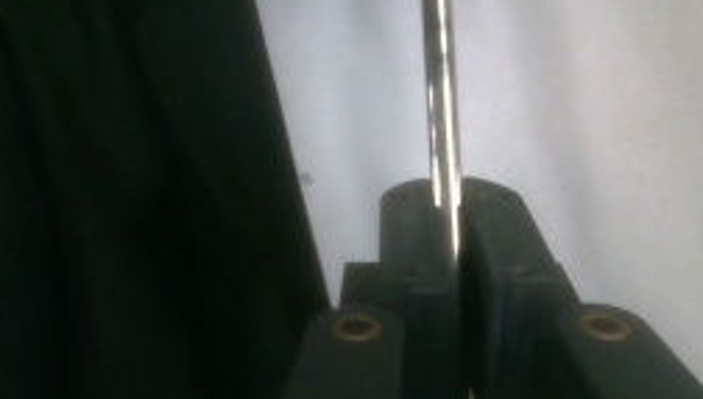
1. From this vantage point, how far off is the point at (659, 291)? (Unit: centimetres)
13.5
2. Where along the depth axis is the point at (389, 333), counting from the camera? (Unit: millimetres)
69
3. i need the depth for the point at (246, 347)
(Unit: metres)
0.219
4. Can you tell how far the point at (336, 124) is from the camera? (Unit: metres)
0.159
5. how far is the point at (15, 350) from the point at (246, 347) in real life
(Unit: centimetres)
7.2
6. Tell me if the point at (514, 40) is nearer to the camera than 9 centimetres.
No.
